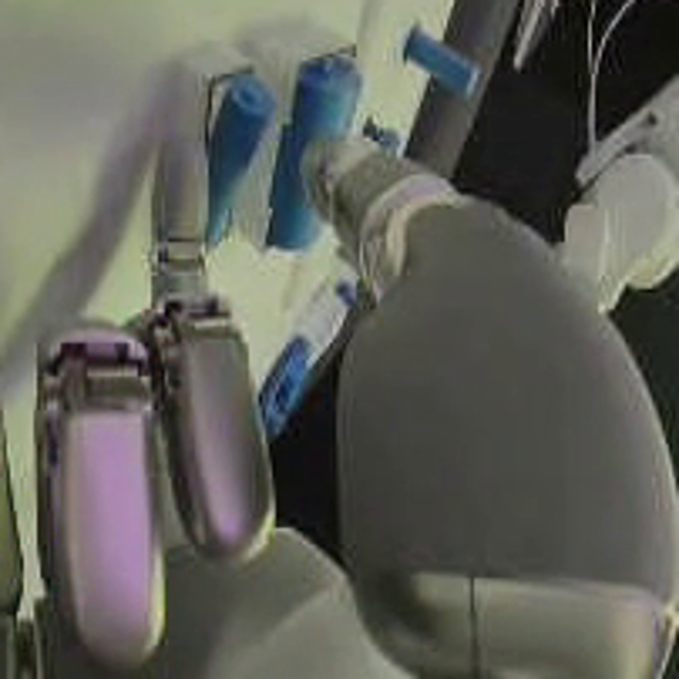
Can you measure the spot at pixel (x=213, y=105) to the spot at pixel (x=445, y=25)? Report lengths in cm. Just the number.
26.2
Can you measure the spot at pixel (x=391, y=72) to the spot at pixel (x=21, y=331)? Report lengths in cm. Just the number.
21.7
Can you measure the spot at pixel (x=62, y=186) to the spot at pixel (x=374, y=99)? Report lengths in cm. Just the number.
18.0
Which sits in front relative to the camera, the spot at pixel (x=21, y=331) or the spot at pixel (x=284, y=1)?
spot at pixel (x=21, y=331)
